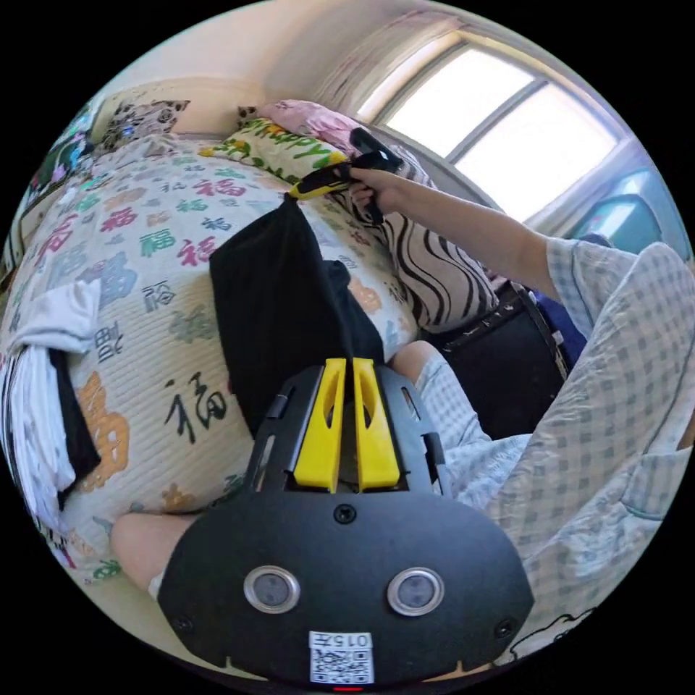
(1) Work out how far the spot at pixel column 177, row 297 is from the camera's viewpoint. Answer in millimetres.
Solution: approximately 311 mm
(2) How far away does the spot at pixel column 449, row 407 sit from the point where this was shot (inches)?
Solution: approximately 16.2 in
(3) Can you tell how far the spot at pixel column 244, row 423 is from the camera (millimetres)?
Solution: approximately 296 mm
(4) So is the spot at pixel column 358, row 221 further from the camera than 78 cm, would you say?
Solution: yes
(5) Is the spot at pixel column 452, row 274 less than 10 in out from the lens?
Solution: no
